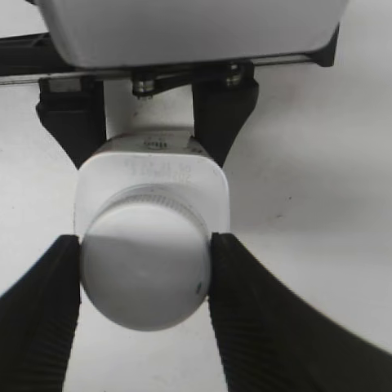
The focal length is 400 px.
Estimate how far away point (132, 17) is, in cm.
8.8
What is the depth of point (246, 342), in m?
0.085
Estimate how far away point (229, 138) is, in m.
0.182
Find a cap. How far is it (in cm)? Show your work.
Pixel: (145, 273)
Edges: (146, 187), (146, 330)
Apparent size = 330 - 187 = 143 px
Real size ≈ 4.3 cm
Depth = focal length × real size / apparent size = 400 × 4.3 / 143 = 12.0 cm
